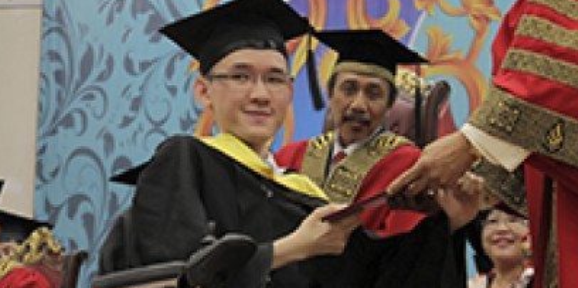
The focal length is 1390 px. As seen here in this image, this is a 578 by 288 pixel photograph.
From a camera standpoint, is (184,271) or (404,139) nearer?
(184,271)

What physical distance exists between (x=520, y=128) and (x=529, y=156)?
0.08 metres

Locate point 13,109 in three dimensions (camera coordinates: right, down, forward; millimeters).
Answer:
(-1676, -207, 8445)

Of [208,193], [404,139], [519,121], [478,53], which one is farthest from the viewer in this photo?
[478,53]

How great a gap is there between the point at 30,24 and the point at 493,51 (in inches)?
226

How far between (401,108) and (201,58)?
216 cm

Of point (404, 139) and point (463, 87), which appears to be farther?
point (463, 87)

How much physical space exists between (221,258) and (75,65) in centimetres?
546

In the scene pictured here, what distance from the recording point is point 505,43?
2.98 metres

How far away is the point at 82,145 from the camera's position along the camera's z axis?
8153 mm

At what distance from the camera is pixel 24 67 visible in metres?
8.43

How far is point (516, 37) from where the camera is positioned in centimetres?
271

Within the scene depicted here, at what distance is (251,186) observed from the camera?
3241 mm

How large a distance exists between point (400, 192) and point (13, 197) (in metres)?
5.87

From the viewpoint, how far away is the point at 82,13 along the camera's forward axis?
8215 mm

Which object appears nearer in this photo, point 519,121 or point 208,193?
point 519,121

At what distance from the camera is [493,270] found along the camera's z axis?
5.50m

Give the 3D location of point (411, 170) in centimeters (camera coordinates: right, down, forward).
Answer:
(24, 5, 275)

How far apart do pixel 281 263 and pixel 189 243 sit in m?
0.22

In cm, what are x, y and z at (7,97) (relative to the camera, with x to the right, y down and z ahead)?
(-171, -28, 844)

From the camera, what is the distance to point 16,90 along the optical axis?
8.44m

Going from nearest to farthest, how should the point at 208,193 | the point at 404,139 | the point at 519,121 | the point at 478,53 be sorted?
the point at 519,121 < the point at 208,193 < the point at 404,139 < the point at 478,53

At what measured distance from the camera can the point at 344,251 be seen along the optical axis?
3.29m
